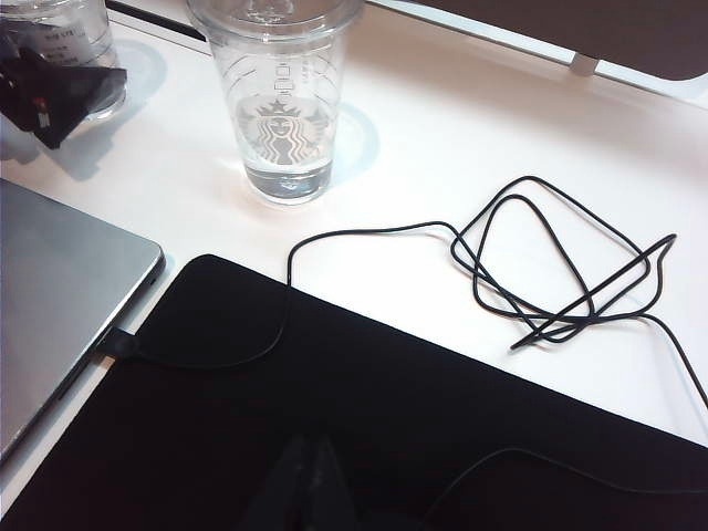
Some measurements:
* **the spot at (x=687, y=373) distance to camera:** 323 millimeters
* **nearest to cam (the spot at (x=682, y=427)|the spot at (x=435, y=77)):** the spot at (x=682, y=427)
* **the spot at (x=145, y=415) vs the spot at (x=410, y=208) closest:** the spot at (x=145, y=415)
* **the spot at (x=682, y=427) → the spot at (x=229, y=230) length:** 318 millimeters
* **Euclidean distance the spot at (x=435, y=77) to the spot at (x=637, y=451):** 347 millimeters
